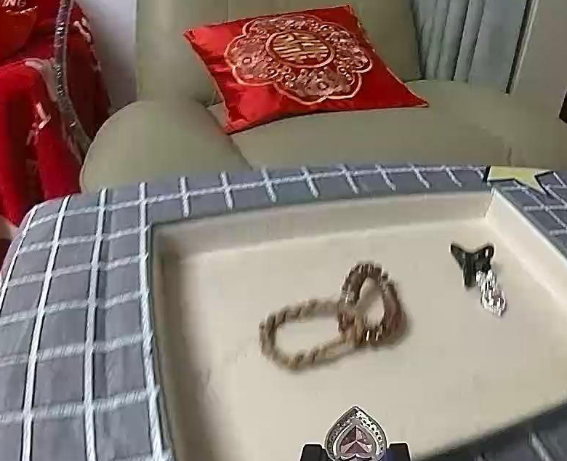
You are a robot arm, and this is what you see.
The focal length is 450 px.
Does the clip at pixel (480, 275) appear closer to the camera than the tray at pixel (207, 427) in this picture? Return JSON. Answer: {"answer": false}
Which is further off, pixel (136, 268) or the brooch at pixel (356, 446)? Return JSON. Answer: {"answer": "pixel (136, 268)"}
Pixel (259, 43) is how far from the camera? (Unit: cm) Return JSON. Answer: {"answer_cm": 91.5}
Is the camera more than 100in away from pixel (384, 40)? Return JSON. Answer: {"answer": false}
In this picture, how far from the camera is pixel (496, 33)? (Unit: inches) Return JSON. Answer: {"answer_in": 41.9}
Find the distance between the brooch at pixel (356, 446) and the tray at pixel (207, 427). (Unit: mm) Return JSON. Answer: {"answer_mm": 117}
